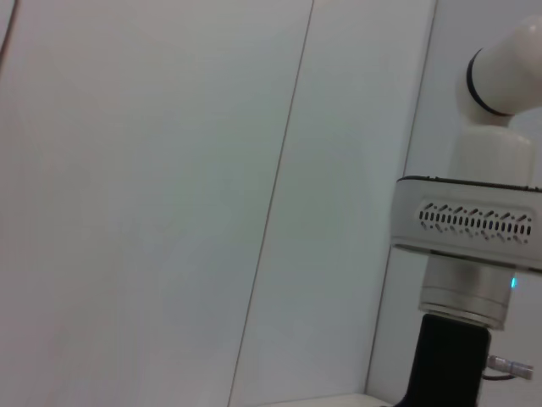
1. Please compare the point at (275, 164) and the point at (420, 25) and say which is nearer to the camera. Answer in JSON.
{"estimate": "point at (275, 164)"}
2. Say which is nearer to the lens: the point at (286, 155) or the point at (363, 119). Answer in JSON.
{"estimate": "point at (286, 155)"}
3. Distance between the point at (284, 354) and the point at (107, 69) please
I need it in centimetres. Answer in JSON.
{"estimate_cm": 48.6}
